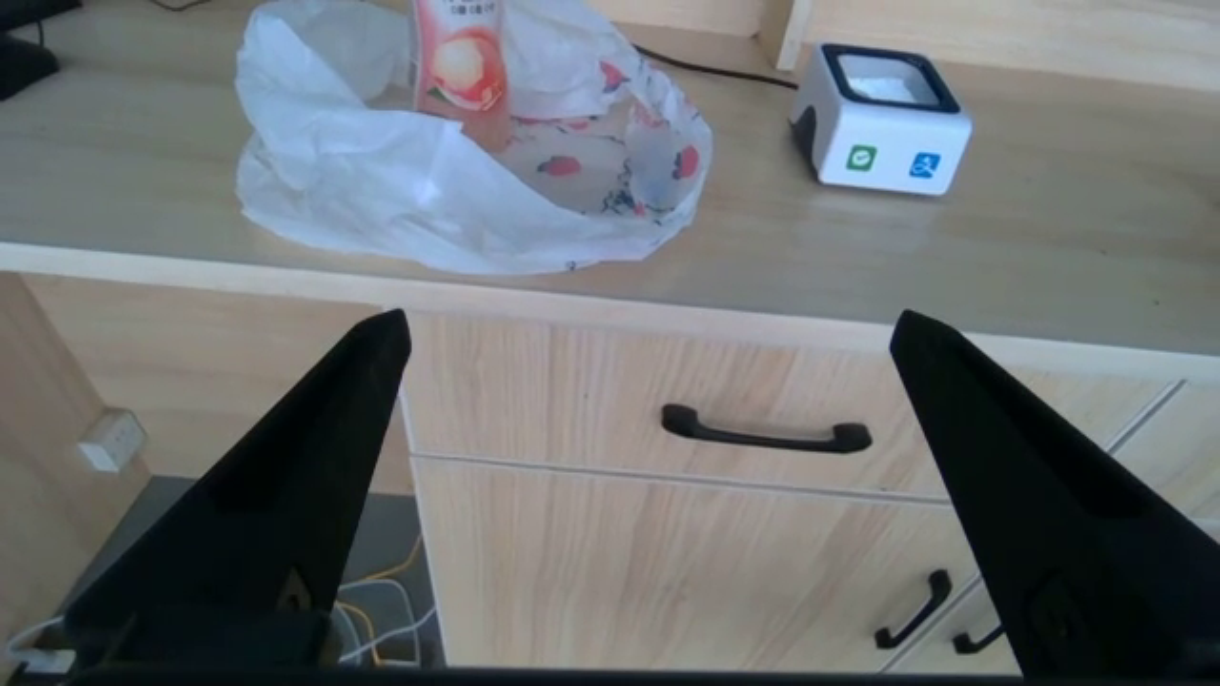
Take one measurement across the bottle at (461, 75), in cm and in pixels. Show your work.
True size ≈ 5.6 cm
Edge pixels: (417, 76), (505, 75)
Size in pixels = √((505 - 417)² + (76 - 75)²) = 88 px
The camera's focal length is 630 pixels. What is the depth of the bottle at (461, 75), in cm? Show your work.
Depth = focal length · true size / size in pixels = 630 · 5.6 / 88 = 40.1 cm
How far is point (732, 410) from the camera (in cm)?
36.1
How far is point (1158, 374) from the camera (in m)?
0.337
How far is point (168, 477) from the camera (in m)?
1.263
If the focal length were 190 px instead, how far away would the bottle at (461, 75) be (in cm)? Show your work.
Depth = focal length · true size / size in pixels = 190 · 5.6 / 88 = 12.1 cm
